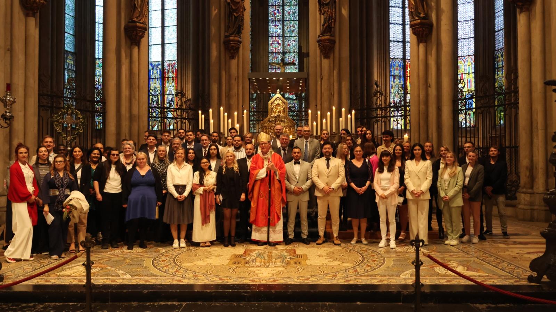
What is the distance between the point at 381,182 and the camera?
28.9ft

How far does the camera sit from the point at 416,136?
14.2 meters

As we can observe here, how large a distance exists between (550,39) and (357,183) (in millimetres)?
5802

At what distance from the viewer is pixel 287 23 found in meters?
23.5

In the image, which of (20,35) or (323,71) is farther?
(323,71)

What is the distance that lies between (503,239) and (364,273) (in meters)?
3.73

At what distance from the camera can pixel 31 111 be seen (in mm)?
11344

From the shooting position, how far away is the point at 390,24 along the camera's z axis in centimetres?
2336

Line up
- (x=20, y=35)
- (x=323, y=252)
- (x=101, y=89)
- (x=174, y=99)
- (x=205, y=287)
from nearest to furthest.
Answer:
(x=205, y=287)
(x=323, y=252)
(x=20, y=35)
(x=101, y=89)
(x=174, y=99)

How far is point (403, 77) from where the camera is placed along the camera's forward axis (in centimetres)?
2327

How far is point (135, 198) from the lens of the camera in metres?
8.48

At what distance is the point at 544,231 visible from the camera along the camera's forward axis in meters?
6.05

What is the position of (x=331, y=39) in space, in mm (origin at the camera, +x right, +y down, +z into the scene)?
(1590, -3475, 15789)

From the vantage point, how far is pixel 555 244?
598 centimetres

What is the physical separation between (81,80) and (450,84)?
14.4 metres

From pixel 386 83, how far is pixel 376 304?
17.4 metres

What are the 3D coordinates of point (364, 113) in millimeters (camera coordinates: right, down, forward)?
(2967, -1469, 18125)

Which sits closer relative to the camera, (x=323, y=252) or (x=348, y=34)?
(x=323, y=252)

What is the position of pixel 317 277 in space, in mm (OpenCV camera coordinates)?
(489, 1492, 6508)

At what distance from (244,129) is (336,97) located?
369 cm

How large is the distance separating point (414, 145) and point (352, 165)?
3.52 ft

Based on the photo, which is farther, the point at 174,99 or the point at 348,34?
the point at 174,99

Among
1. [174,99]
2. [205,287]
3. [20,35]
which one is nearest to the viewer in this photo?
[205,287]
